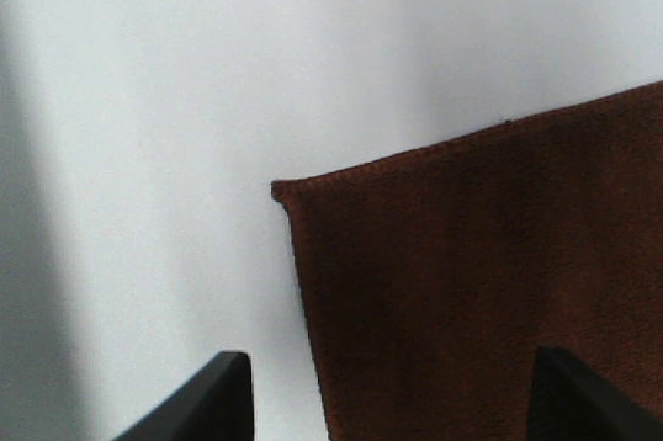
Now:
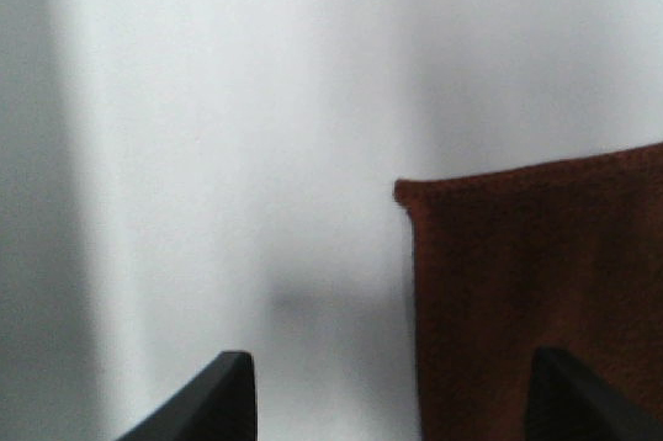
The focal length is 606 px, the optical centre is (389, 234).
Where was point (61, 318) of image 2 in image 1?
[35, 318]
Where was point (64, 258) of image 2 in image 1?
[34, 266]
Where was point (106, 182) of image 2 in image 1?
[66, 200]
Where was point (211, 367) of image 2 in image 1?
on the gripper
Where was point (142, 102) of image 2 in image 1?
[91, 129]
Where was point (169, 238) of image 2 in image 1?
[122, 243]
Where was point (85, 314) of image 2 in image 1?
[55, 314]
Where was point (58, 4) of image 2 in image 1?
[15, 52]
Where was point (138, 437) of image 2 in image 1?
on the gripper
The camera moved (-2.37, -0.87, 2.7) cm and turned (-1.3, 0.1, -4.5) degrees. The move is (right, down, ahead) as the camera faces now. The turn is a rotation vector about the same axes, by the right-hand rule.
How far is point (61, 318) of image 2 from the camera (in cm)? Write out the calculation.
In image 1: (35, 318)
Lens distortion: small
Without the rotation = (35, 318) rotated by (1.3, -0.1, 4.5) degrees = (29, 276)
Disparity in y = 276 - 318 = -42 px
Pixels from centre = 276 - 234 = 42 px
Depth = (focal length · move down - pixels from centre · move ahead) / disparity = (606 · (-0.87) - 42 · 2.7) / (-42) = (-527.22 - 113.4) / (-42) = -640.62 / (-42) = 15.3 cm
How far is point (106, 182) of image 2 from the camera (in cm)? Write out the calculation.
In image 1: (66, 200)
Lens distortion: small
Without the rotation = (66, 200) rotated by (1.3, -0.1, 4.5) degrees = (68, 161)
Disparity in x = 68 - 106 = -38 px
Pixels from centre = 68 - 389 = -321 px
Depth = (focal length · move right - pixels from centre · move ahead) / disparity = (606 · (-2.37) - (-321) · 2.7) / (-38) = (-1436.22 - (-866.7)) / (-38) = -569.52 / (-38) = 15.0 cm
